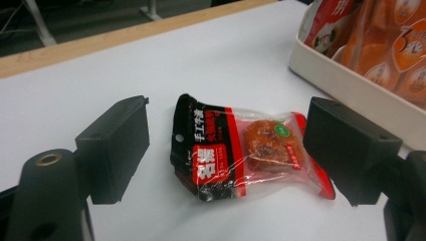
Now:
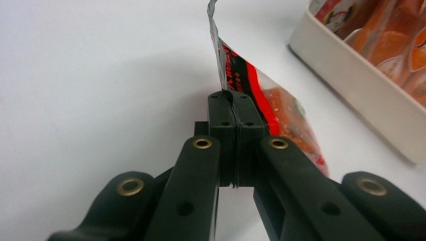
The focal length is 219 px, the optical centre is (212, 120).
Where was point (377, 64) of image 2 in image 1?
[364, 73]
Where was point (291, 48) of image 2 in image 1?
[292, 69]
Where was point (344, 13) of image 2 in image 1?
[328, 35]
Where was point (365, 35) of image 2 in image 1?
[349, 50]
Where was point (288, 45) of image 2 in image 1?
[289, 67]
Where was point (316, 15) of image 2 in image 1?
[305, 41]
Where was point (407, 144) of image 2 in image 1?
[408, 136]
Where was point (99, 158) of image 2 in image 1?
[157, 181]
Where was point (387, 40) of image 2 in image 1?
[369, 52]
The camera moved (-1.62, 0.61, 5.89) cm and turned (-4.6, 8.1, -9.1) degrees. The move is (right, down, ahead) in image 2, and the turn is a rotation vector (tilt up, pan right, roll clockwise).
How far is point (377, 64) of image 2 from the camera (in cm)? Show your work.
Same point in image 1: (364, 73)
Lens distortion: small
With the camera's turn undone = (364, 73) rotated by (4.6, -8.1, 9.1) degrees = (330, 80)
Parallax in x = 330 - 377 = -47 px
Pixels from centre = 330 - 212 = 118 px
Depth = (focal length * move right - pixels from centre * move ahead) / parallax = (219 * (-1.62) - 118 * 5.89) / (-47) = (-354.78 - 695.02) / (-47) = -1049.8 / (-47) = 22.3 cm
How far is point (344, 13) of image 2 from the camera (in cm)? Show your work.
Same point in image 1: (328, 35)
Lens distortion: small
With the camera's turn undone = (328, 35) rotated by (4.6, -8.1, 9.1) degrees = (306, 37)
Parallax in x = 306 - 344 = -38 px
Pixels from centre = 306 - 212 = 94 px
Depth = (focal length * move right - pixels from centre * move ahead) / parallax = (219 * (-1.62) - 94 * 5.89) / (-38) = (-354.78 - 553.66) / (-38) = -908.44 / (-38) = 23.9 cm
